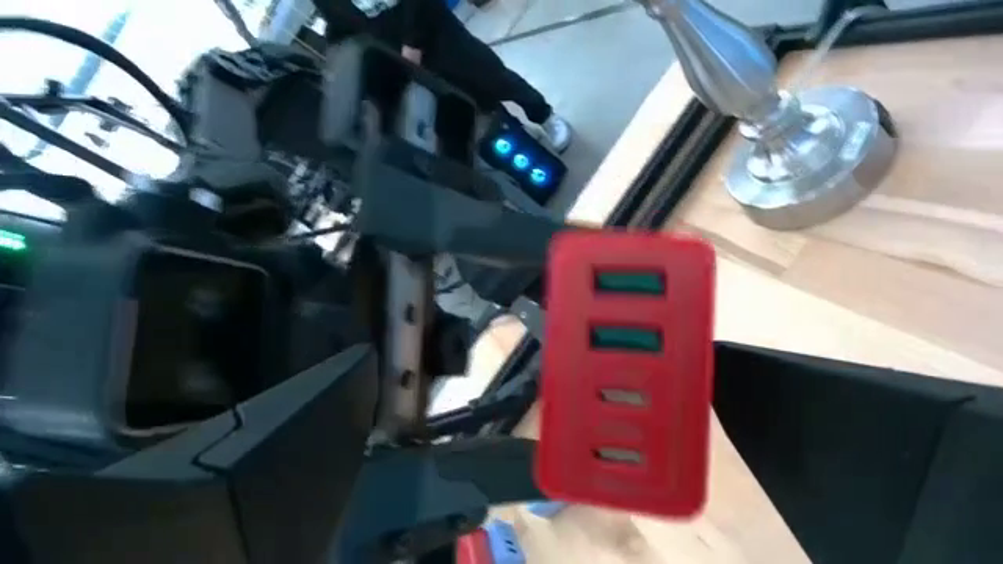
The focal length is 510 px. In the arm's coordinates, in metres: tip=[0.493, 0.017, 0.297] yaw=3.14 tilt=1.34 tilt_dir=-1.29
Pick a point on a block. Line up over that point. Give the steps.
Block: pixel (629, 368)
Spot straight below the gripper: below the picture
Gap right in the picture ~ 0.020 m
Gap up in the picture ~ -0.013 m, ignoring height (the point only appears above the landing spot because of the viewpoint)
Picture right, in the arm's axes = (cos(yaw), sin(yaw)) = (cos(3.14), sin(3.14)) = (-1.000, 0.002)
Picture up, in the arm's axes = (-sin(yaw), cos(yaw)) = (-0.002, -1.000)
Move = gap right * picture right + gap up * picture up = 0.020 * (-1.000, 0.002) + (-0.013) * (-0.002, -1.000) = (-0.020, 0.013) m
New position = tip + move = (0.493, 0.017) + (-0.020, 0.013) = (0.473, 0.030) m
Distance to move = sqrt((-0.020)**2 + 0.013**2) = 0.024 m
Lined up to begin with (within 0.02 m)? 0.024 >= 0.02, so no
